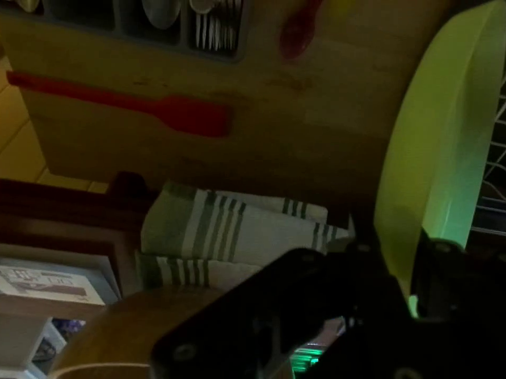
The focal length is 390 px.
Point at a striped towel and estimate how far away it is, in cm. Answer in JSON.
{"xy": [231, 227], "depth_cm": 43.9}
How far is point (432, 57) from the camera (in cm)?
14.9
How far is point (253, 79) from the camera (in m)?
0.465
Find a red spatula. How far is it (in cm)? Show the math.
Location: (189, 112)
Opposite edges: (10, 83), (230, 122)
Apparent size = √((230 - 10)² + (122 - 83)²) = 223 px
Real size ≈ 26.8 cm
Depth = focal length × real size / apparent size = 390 × 26.8 / 223 = 46.9 cm
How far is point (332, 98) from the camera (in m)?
0.482
